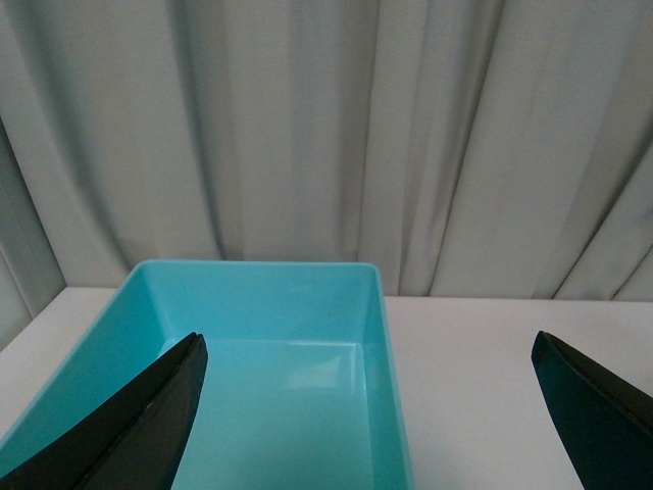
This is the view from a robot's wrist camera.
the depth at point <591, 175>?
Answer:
17.0 inches
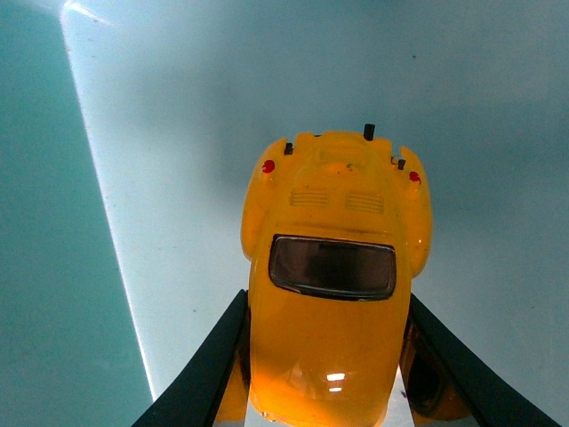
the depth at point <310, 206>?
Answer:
3.1 inches
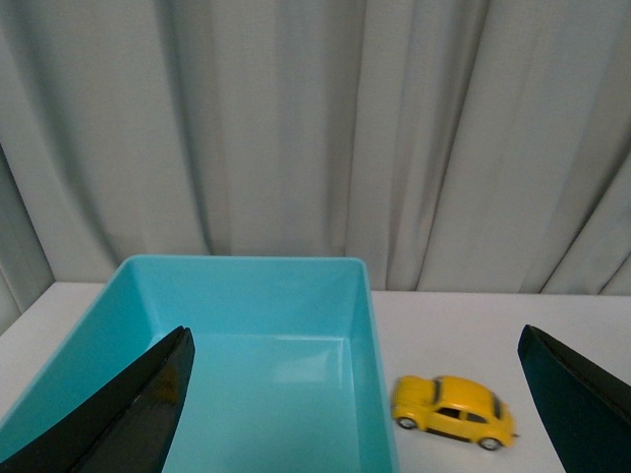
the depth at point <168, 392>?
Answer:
3.3 inches
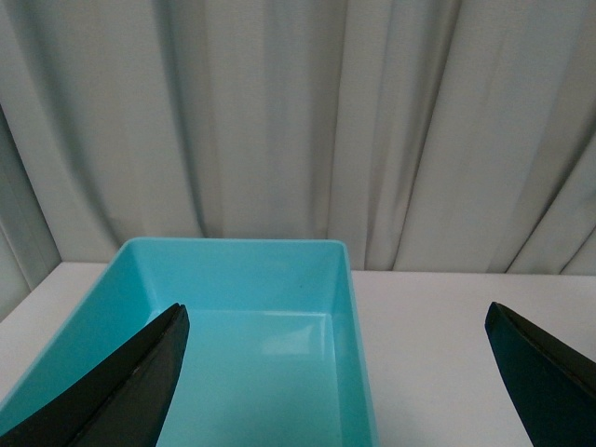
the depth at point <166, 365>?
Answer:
3.4 inches
